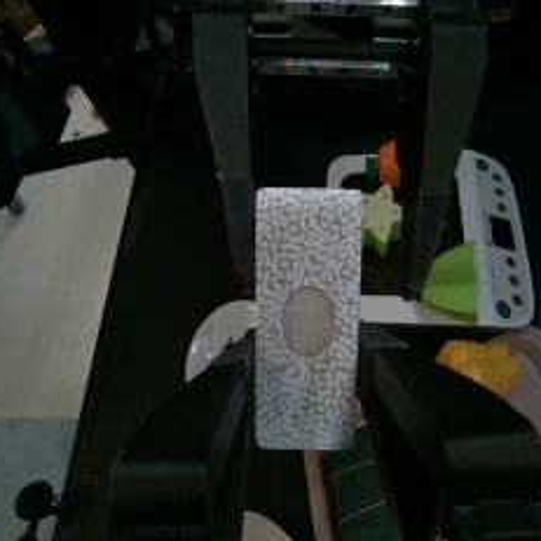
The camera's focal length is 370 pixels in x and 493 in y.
The breadth of the rice packet is about 32 mm.
The camera sees the rice packet at a depth of 122 mm.
